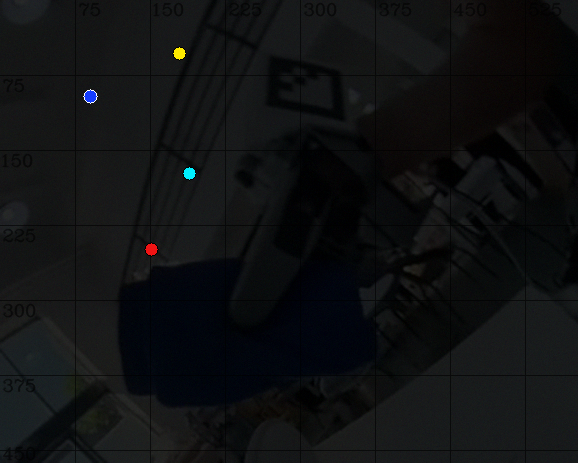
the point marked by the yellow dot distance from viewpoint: 11.3 feet
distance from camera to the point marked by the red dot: 14.5 feet
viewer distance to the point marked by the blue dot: 13.2 feet
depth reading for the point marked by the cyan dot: 12.6 feet
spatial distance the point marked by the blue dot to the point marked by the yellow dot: 5.5 feet
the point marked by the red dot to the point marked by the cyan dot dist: 4.7 feet
